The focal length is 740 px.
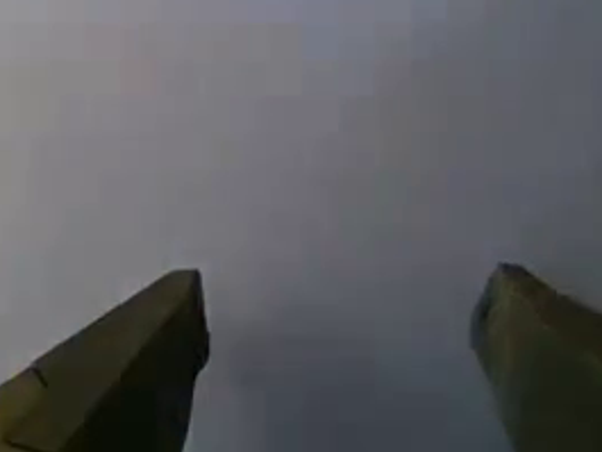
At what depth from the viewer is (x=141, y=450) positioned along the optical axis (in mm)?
78

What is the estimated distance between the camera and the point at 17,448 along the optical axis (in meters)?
0.058

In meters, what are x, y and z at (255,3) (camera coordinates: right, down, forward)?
(-0.007, -0.036, 0.115)

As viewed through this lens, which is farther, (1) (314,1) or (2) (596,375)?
(1) (314,1)

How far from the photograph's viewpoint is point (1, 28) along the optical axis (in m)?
0.120

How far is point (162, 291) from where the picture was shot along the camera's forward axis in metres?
0.097

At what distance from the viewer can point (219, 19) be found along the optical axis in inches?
4.55

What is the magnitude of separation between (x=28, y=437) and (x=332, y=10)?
0.079m

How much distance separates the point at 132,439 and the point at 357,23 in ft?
0.229

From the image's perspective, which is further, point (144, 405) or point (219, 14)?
point (219, 14)

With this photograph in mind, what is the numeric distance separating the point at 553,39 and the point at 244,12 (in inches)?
1.86

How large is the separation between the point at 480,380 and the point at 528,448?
11 millimetres

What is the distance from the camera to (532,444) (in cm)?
9.4

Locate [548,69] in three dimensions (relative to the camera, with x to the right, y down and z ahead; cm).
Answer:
(3.6, -2.3, 10.8)

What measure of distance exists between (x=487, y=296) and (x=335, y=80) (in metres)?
0.039

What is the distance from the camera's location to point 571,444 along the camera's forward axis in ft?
0.277

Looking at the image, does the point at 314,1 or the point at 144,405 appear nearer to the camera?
the point at 144,405

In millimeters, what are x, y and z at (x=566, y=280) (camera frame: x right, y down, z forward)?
(36, 7, 103)

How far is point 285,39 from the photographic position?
0.114 meters

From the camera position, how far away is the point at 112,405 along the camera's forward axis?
0.227 feet

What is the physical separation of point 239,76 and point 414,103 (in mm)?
27
